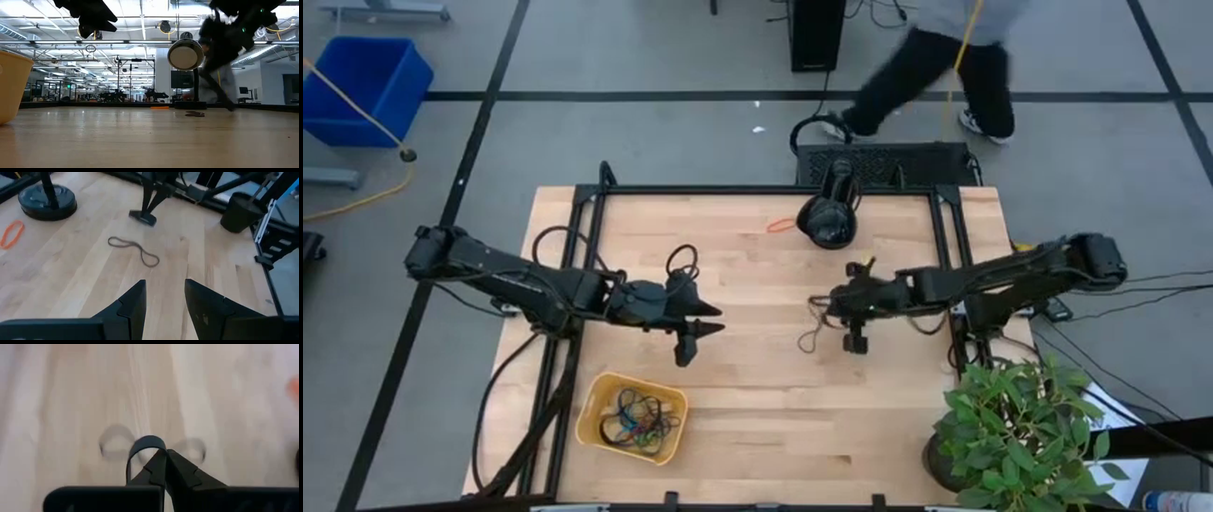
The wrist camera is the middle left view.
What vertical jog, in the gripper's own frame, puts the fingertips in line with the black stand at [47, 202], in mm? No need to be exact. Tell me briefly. Just 57 millimetres up.
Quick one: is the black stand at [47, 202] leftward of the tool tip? yes
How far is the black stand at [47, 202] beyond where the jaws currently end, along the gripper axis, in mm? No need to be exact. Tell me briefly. Roughly 297 millimetres ahead of the tips.
